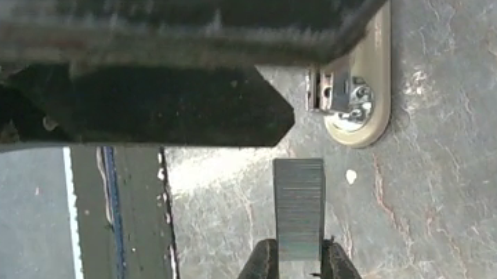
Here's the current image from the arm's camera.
**Question:** Jaw opening for the small grey staple strip at (x=300, y=177) (cm)?
**Answer:** 1.2 centimetres

**Question:** Find the depth of the small grey staple strip at (x=300, y=177).
A: 20.8 centimetres
B: 13.5 centimetres
**Answer:** B: 13.5 centimetres

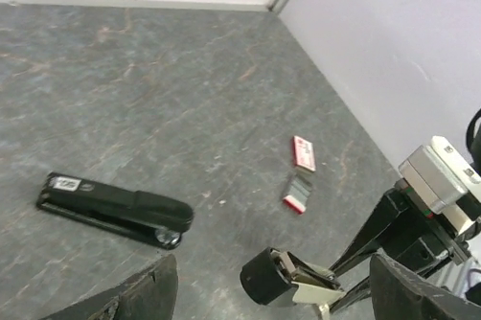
**Question:** Find the depth of the black stapler at (x=155, y=219).
A: 39.1 centimetres
B: 188.6 centimetres
C: 414.1 centimetres
D: 85.9 centimetres
**Answer:** A: 39.1 centimetres

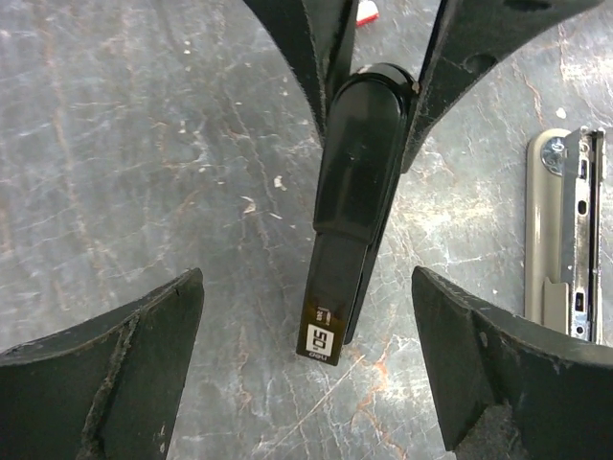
**Question:** Find the depth of the small white sticker at (x=320, y=339).
A: 42.9 centimetres
B: 12.5 centimetres
C: 28.4 centimetres
D: 18.8 centimetres
**Answer:** D: 18.8 centimetres

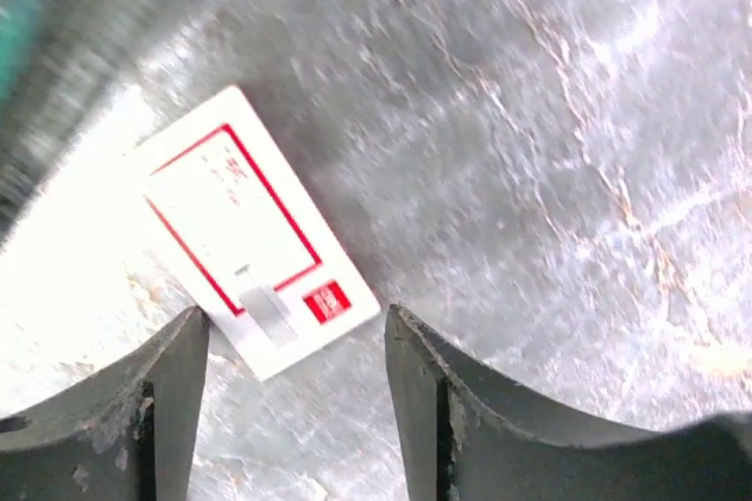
**Question:** Find the depth of the small white sticker at (x=242, y=235).
A: 56.8 centimetres
B: 14.4 centimetres
C: 28.6 centimetres
**Answer:** B: 14.4 centimetres

